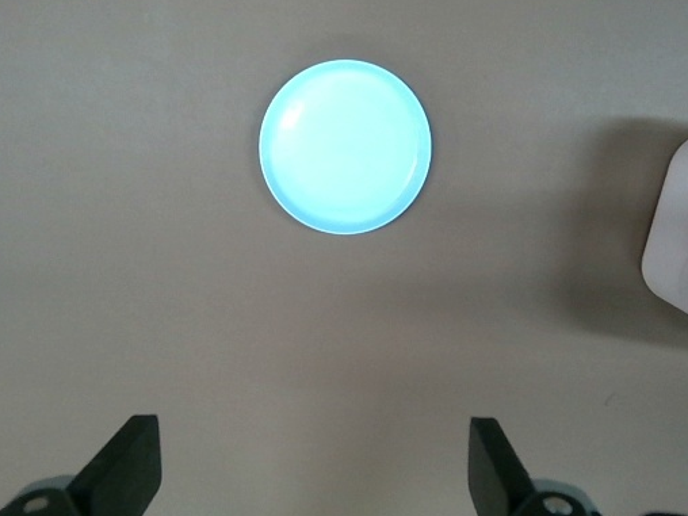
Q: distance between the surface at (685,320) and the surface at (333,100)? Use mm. 495 mm
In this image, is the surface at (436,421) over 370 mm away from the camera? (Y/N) Y
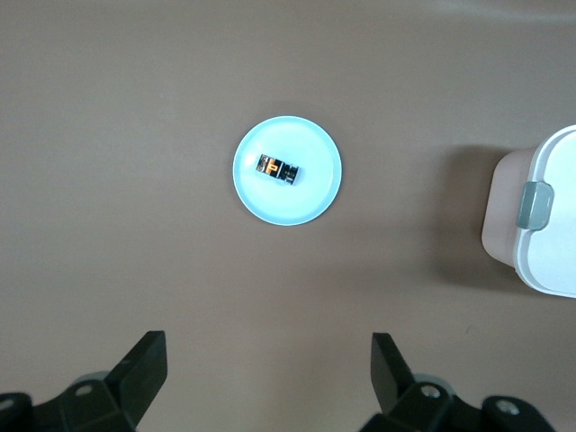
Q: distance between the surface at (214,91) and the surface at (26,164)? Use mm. 356 mm
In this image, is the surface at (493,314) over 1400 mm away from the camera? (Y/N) N
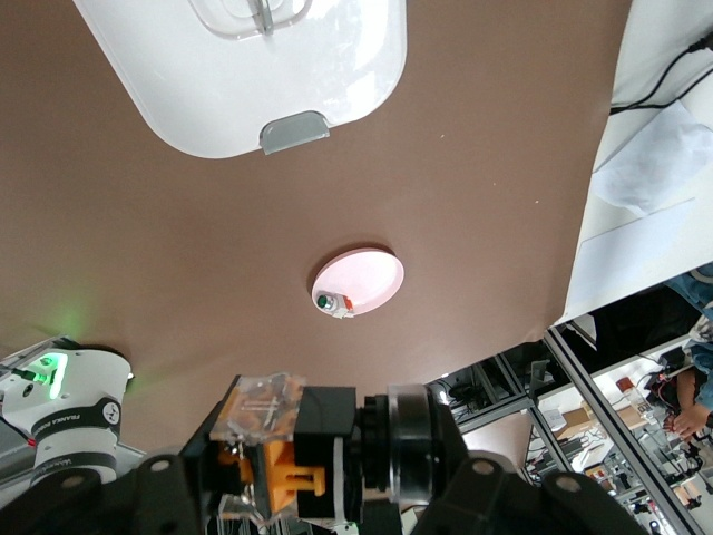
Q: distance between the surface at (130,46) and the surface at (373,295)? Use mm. 625 mm
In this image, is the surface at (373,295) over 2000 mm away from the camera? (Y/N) N
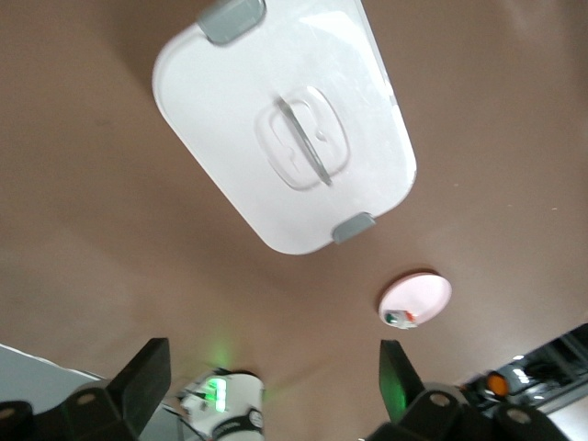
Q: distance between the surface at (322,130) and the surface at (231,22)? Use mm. 149 mm
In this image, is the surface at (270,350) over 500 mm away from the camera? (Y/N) Y
